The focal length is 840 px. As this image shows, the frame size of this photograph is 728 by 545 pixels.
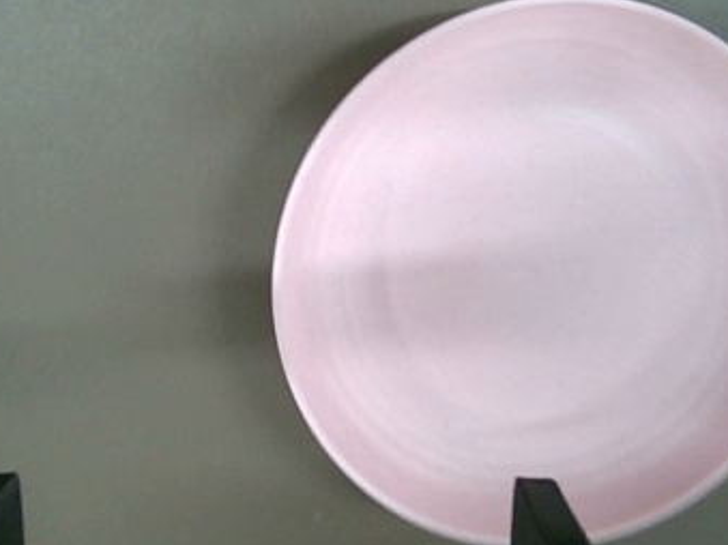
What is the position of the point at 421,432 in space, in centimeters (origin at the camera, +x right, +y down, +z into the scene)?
(2.2, 6.1, 32.6)

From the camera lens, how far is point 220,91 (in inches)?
11.65

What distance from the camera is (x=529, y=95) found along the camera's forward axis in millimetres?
302

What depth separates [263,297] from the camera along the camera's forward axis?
1.049ft

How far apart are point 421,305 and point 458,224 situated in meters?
0.03

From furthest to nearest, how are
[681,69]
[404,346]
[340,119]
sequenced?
[404,346] > [681,69] > [340,119]

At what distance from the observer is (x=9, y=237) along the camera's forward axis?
301mm

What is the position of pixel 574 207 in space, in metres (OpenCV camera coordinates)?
(0.079, -0.025, 0.318)

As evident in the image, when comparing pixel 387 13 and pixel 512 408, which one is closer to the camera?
pixel 387 13

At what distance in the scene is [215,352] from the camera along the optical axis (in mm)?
322

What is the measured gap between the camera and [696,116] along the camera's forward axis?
30.5cm

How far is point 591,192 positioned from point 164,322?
0.17m

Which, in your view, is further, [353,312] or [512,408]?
[512,408]

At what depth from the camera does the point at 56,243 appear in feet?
0.99

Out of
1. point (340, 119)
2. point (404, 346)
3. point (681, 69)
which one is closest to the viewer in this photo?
point (340, 119)

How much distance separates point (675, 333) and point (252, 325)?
0.541 ft

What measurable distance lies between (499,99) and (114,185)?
0.472 feet

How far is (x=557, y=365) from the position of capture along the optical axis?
334mm

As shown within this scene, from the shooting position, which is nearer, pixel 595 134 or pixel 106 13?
pixel 106 13

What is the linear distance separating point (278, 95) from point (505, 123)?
0.276ft

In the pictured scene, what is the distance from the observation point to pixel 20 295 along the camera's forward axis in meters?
0.31

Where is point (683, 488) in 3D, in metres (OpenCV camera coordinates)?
(0.120, 0.081, 0.326)

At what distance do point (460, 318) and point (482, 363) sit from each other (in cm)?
2.0
